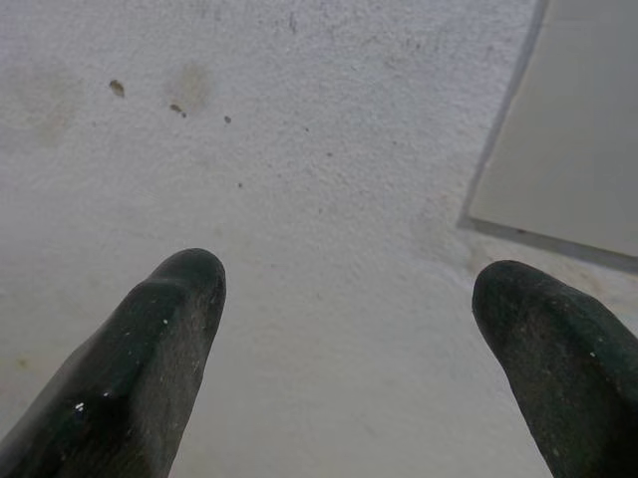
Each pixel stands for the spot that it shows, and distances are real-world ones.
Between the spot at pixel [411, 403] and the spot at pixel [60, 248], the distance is 9 inches.
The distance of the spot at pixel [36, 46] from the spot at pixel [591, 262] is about 11 inches.
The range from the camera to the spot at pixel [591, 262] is 7 inches.
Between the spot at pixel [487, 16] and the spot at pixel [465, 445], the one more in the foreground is the spot at pixel [487, 16].
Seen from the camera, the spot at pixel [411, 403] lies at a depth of 9 inches.
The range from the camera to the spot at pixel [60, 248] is 9 inches.
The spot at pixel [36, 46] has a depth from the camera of 8 inches.
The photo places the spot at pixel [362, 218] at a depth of 8 inches.
